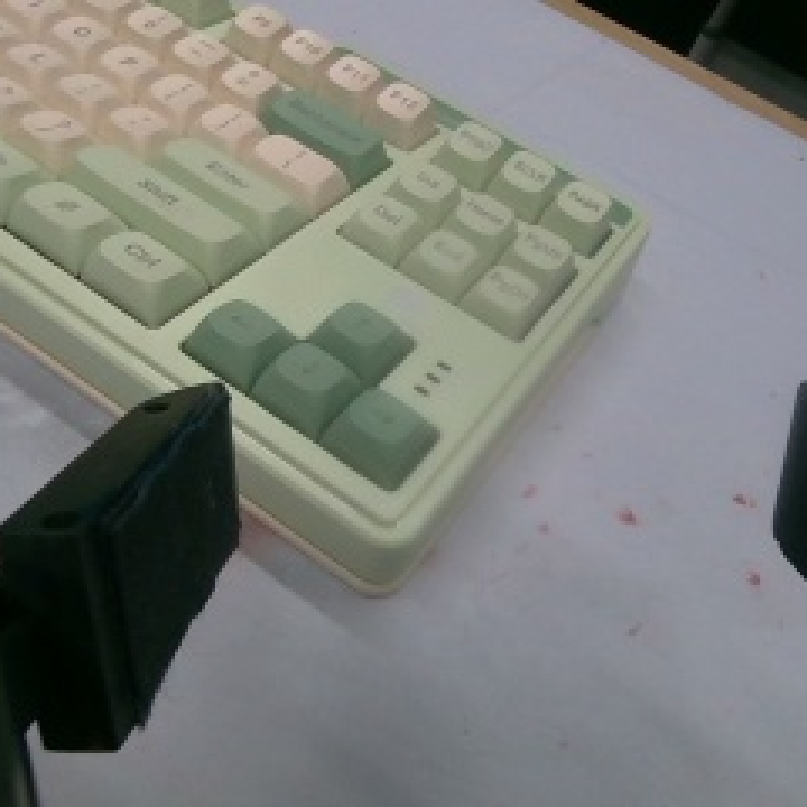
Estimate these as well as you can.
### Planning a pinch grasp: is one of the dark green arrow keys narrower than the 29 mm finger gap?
Yes.

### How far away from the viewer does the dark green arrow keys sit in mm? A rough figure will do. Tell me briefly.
Maybe 154 mm.

